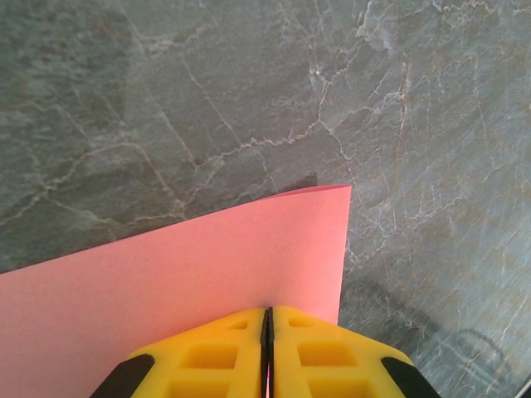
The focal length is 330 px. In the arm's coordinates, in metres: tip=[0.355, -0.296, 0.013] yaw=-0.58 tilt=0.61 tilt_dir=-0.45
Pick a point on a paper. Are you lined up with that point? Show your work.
Paper: at (78, 311)
Spot straight below the gripper: (265, 320)
Offset right in the picture ≈ -0.043 m
Offset up in the picture ≈ 0.026 m
Picture right, in the arm's axes = (cos(yaw), sin(yaw)) = (cos(-0.58), sin(-0.58)) = (0.836, -0.548)
Picture up, in the arm's axes = (-sin(yaw), cos(yaw)) = (0.548, 0.836)
Move = offset right × picture right + offset up × picture up = -0.043 × (0.836, -0.548) + 0.026 × (0.548, 0.836) = (-0.022, 0.045) m
Goal = tip + move = (0.355, -0.296) + (-0.022, 0.045) = (0.333, -0.251) m
Distance to move = √((-0.022)² + 0.045²) = 0.050 m
Lined up (within 0.02 m)? 0.050 ≥ 0.02, so no
